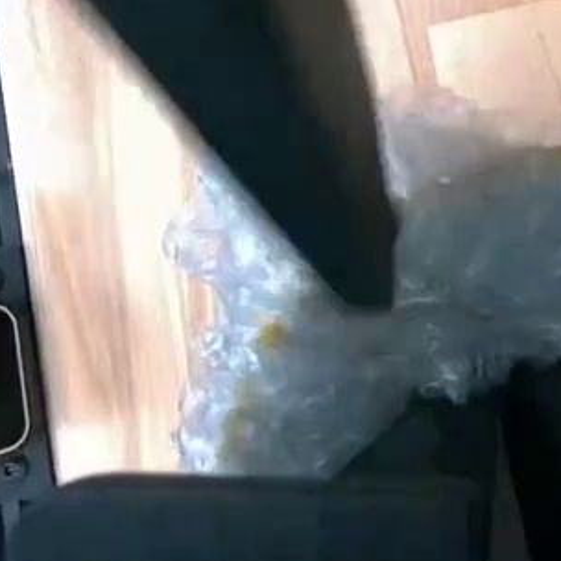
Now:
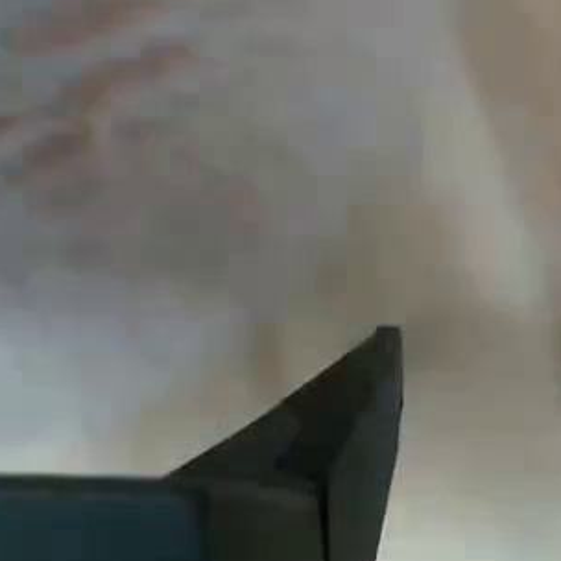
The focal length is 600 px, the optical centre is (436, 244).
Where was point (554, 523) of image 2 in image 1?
out of view
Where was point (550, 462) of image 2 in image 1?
out of view
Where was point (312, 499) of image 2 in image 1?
on the gripper
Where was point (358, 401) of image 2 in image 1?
on the gripper
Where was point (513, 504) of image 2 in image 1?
out of view
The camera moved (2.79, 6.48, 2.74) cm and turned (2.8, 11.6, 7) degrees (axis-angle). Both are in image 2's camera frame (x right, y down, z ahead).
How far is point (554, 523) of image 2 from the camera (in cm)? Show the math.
Match in image 1: out of view, so can't triangulate
Estimated depth ≈ 11.6 cm
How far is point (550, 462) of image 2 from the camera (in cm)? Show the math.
Match in image 1: out of view, so can't triangulate
Estimated depth ≈ 11.7 cm
